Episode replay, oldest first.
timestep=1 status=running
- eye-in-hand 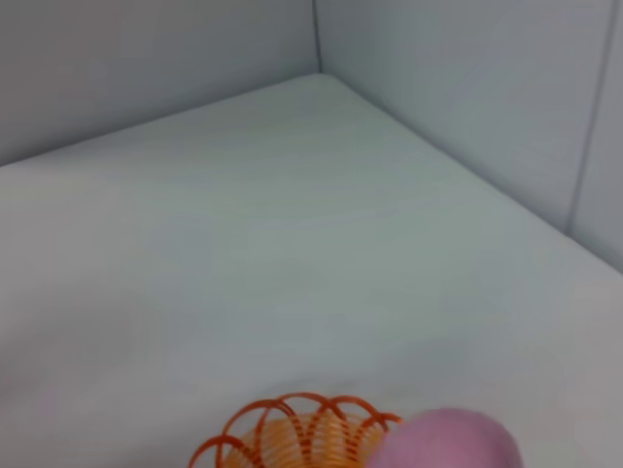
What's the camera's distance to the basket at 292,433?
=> 32.7 centimetres
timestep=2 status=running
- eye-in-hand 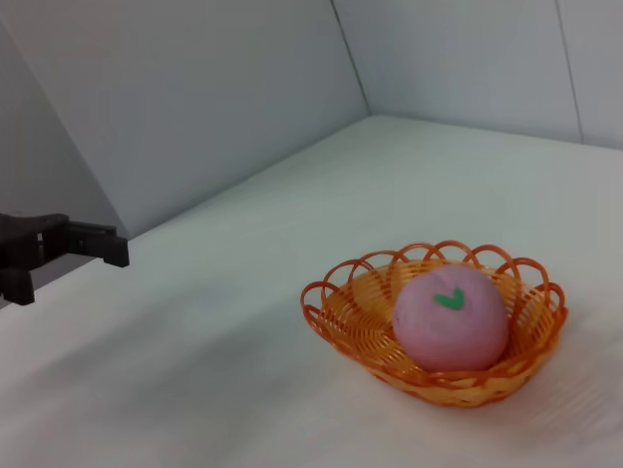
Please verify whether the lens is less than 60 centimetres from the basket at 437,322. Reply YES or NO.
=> YES
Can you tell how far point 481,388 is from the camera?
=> 30.8 centimetres
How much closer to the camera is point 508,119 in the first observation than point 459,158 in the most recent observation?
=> 15.5 centimetres
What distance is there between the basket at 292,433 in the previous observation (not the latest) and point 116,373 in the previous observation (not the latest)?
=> 14.2 centimetres
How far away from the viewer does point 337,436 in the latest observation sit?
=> 36.0 centimetres
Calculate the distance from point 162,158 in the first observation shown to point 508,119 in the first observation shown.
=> 33.4 centimetres
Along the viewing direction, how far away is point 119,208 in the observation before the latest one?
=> 55.3 centimetres
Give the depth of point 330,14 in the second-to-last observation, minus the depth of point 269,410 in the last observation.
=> 27.8 centimetres
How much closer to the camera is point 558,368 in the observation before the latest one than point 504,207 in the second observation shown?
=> 15.1 centimetres
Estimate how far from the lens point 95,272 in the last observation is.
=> 76.2 centimetres
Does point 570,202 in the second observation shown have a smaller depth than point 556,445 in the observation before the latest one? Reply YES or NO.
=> NO
